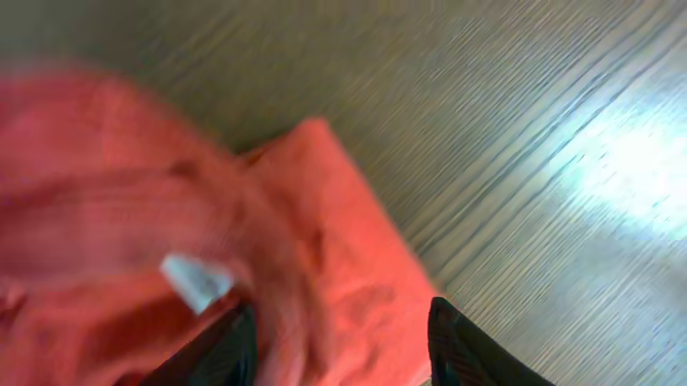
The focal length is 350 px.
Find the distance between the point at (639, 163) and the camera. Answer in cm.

around 18.4 cm

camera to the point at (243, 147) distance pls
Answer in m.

around 0.176 m

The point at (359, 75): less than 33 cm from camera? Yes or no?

yes

